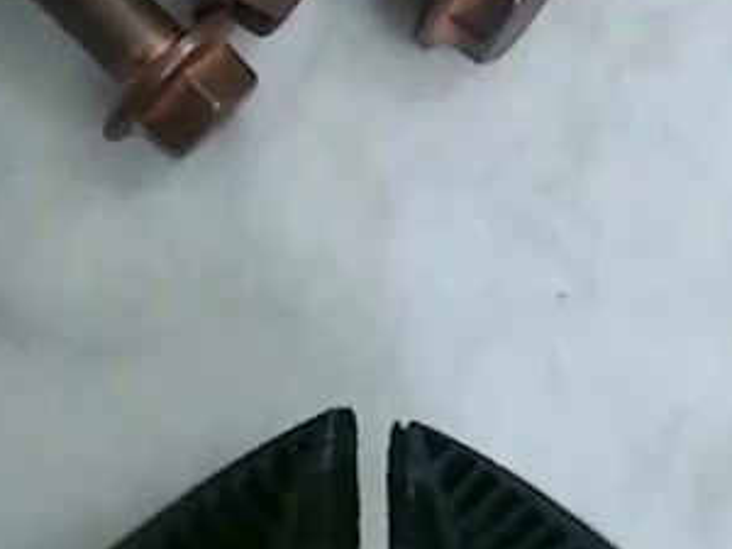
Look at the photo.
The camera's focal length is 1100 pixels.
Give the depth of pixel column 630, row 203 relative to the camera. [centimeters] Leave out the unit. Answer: 13.7
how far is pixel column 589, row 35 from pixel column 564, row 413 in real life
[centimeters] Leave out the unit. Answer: 4.8
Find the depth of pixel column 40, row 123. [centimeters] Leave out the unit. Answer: 14.0
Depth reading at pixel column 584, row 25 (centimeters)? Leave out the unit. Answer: 13.9
